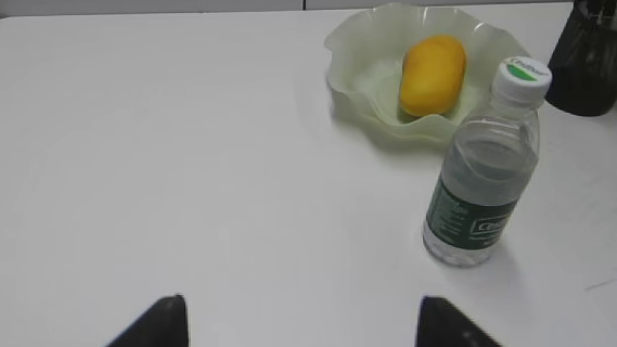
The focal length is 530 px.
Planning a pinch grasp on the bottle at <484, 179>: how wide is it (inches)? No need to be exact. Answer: I'd estimate 2in.
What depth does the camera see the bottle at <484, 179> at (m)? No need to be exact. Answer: I'd estimate 0.36m.
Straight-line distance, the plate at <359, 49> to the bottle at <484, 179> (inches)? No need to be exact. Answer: 11in
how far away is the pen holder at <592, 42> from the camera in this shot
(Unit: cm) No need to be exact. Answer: Around 52cm.
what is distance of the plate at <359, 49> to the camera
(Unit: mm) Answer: About 591mm.
